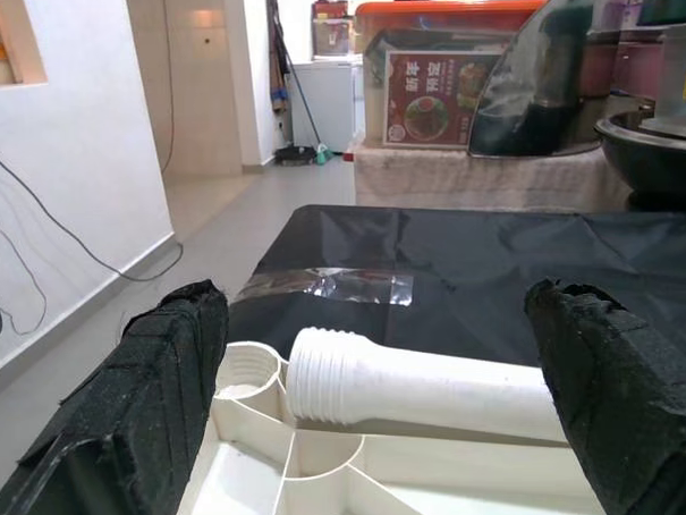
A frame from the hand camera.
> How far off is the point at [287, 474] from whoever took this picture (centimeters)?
21.4
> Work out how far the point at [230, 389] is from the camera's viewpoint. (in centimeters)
28.6
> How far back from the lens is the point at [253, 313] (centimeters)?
39.3
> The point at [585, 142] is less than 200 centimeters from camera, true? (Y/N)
Y.
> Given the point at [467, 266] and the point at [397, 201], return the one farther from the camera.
point at [397, 201]
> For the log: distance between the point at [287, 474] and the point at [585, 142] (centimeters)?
93.8
